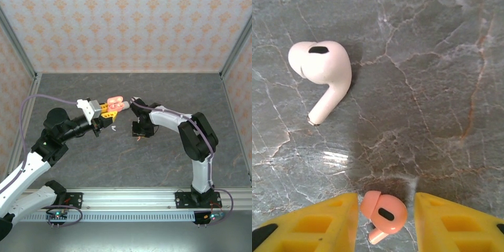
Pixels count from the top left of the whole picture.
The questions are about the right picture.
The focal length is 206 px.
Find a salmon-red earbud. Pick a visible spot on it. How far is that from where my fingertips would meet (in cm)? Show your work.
Where the fingertips would meet: pixel (386, 201), depth ≈ 9.3 cm
Salmon-red earbud: pixel (384, 213), depth ≈ 8.7 cm
Forward = object depth - fingertip depth = 8.7 - 9.3 = -0.6 cm
Right of the fingertips ≈ -0.1 cm
Down from the fingertips ≈ 0.3 cm
Total distance = √(forward² + right² + down²) = √((-0.6)² + (-0.1)² + 0.3²) = 0.7 cm
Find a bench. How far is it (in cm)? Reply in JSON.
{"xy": [467, 104], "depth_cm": 7.5}
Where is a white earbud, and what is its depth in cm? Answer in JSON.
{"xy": [322, 71], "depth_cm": 6.7}
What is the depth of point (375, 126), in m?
0.085
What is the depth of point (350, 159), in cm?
9.3
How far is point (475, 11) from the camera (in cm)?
6.4
